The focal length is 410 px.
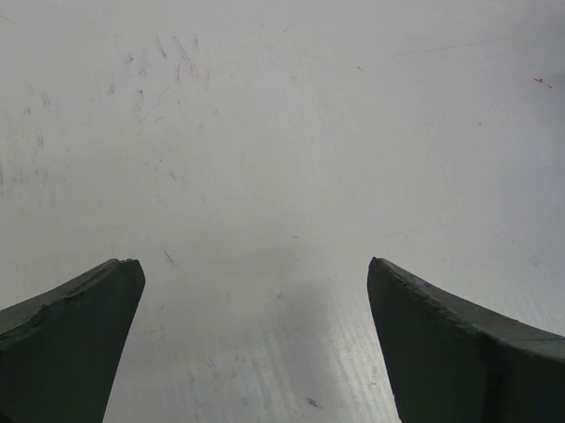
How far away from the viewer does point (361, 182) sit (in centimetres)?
22.6

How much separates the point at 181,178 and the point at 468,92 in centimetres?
18.1

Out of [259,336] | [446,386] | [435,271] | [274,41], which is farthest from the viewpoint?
[274,41]

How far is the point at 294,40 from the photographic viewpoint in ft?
0.847

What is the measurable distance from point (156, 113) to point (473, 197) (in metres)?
0.183

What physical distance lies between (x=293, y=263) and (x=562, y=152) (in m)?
0.174

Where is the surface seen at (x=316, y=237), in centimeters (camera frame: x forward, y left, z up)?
(21.2, -1.7, -1.3)

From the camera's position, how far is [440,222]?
22.3cm

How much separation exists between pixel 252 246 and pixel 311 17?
0.159 meters

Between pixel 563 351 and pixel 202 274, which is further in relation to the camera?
pixel 202 274

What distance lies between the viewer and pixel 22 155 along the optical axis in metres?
0.211

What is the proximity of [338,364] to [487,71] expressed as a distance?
0.666 feet

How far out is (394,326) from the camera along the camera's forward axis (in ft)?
0.412

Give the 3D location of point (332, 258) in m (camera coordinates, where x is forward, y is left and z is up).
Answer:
(0.209, -0.025, -0.024)

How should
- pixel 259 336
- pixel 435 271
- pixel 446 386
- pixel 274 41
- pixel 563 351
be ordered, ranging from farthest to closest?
1. pixel 274 41
2. pixel 435 271
3. pixel 259 336
4. pixel 446 386
5. pixel 563 351

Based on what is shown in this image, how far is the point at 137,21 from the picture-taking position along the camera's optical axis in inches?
9.86

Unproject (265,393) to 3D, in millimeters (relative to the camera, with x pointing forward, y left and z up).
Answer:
(184, 8, -83)

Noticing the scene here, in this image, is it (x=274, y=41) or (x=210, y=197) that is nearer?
(x=210, y=197)

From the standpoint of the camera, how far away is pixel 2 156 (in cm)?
20.9

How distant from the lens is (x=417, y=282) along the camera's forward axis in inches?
4.70

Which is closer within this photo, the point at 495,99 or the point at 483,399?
the point at 483,399

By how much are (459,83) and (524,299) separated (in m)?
0.133

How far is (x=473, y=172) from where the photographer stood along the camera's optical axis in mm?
237
